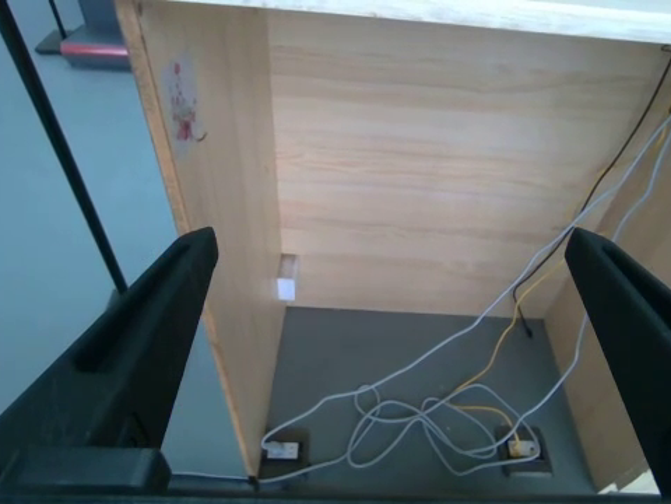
Measured from the camera, the point at [39, 286] is 138.3 cm away.
From the viewpoint of this photo, the point at [387, 416] is 115.7 cm away.
Of the point at [523, 427] and the point at [628, 235], the camera is closer to the point at [628, 235].
